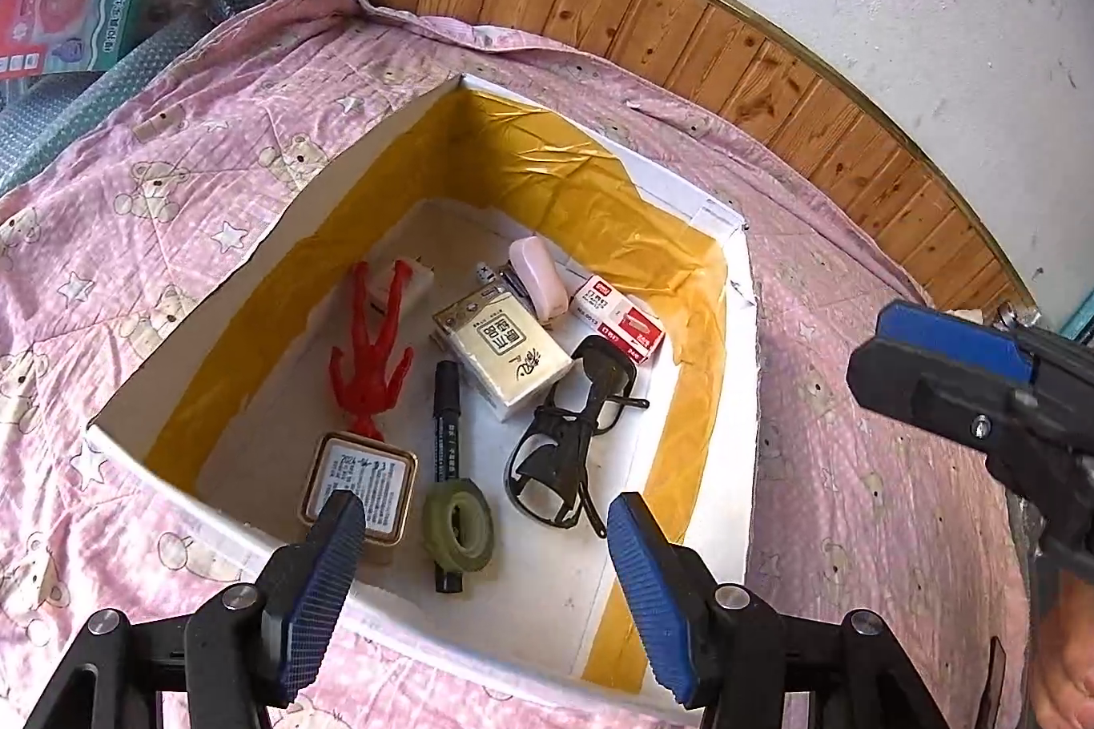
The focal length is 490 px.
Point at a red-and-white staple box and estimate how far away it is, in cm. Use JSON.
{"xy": [622, 318], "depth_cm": 35.6}
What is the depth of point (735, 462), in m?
0.19
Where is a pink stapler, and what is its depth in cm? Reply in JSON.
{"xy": [538, 278], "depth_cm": 32.6}
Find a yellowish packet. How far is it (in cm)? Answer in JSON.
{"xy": [506, 346], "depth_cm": 29.6}
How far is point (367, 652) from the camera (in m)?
0.21
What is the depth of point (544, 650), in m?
0.23
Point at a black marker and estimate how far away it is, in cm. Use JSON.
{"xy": [446, 438], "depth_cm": 27.4}
